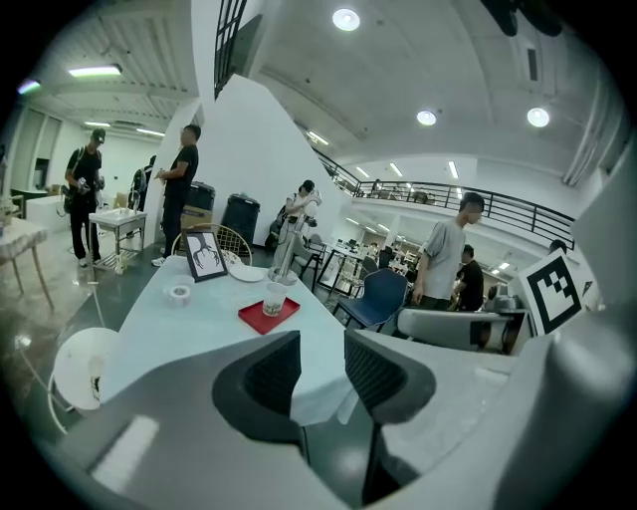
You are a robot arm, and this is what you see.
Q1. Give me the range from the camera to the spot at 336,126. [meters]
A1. 4.070 meters.

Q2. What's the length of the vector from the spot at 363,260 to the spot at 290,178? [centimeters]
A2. 244.8 centimeters.

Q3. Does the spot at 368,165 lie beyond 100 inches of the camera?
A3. Yes.

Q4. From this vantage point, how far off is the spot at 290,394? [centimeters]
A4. 8.6 centimeters.

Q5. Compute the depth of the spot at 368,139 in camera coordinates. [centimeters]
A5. 417.7 centimeters.

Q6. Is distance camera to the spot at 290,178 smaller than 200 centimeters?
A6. No.

